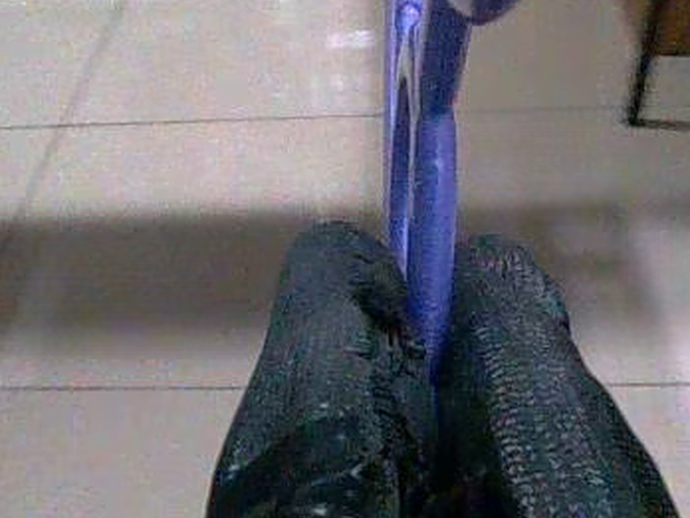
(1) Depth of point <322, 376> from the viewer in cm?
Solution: 6.4 cm
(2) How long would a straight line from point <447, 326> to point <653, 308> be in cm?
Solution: 103.8 cm
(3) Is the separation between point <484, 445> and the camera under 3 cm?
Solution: no
